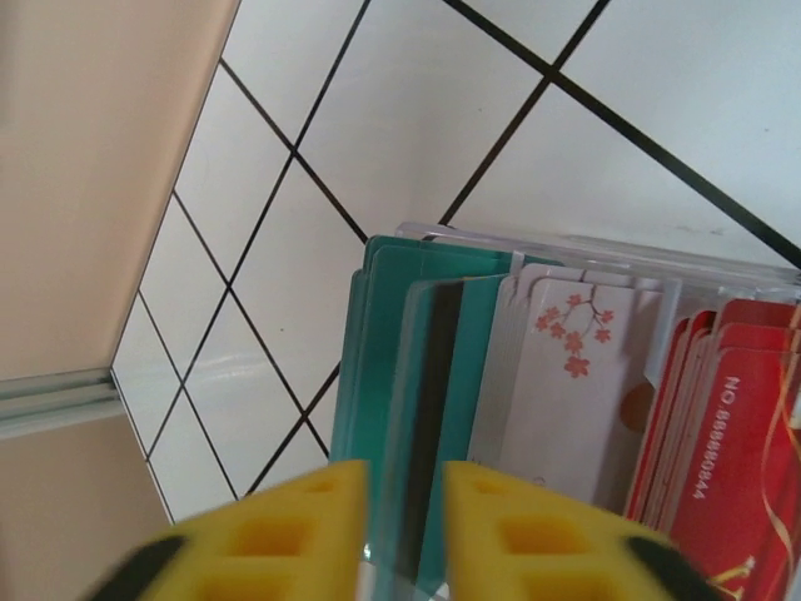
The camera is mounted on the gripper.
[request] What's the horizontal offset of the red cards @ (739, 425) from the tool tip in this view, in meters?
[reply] 0.067 m to the right
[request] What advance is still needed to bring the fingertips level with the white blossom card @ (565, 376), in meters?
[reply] ~0.026 m
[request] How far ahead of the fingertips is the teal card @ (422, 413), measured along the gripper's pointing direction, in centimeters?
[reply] ~2.5 cm
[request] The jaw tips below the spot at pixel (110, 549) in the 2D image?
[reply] no
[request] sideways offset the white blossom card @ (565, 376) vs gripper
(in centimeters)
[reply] 3.7 cm to the right
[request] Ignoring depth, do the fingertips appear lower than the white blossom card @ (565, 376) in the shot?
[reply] yes
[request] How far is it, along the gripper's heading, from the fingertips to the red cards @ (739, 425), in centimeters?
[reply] ~0.9 cm
